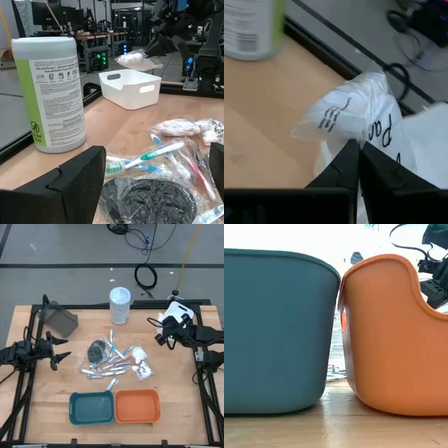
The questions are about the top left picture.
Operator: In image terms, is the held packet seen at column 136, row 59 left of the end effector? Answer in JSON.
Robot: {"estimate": true}
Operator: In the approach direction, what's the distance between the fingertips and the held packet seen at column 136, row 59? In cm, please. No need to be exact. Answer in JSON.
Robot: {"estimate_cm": 44}
